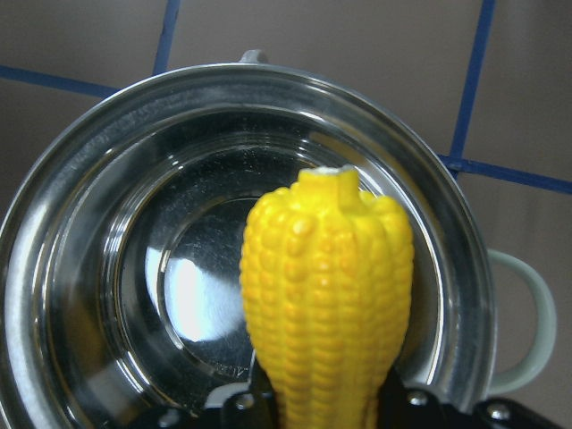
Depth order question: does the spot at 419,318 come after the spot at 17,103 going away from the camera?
No
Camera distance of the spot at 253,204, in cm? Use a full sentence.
The camera is separated from the spot at 253,204 by 28.7 centimetres.
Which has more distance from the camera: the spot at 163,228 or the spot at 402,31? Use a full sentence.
Ranking the spot at 402,31 and the spot at 163,228 by depth, the farther comes out as the spot at 402,31.
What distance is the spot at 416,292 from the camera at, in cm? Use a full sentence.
The range from the camera to the spot at 416,292 is 22.0 centimetres.
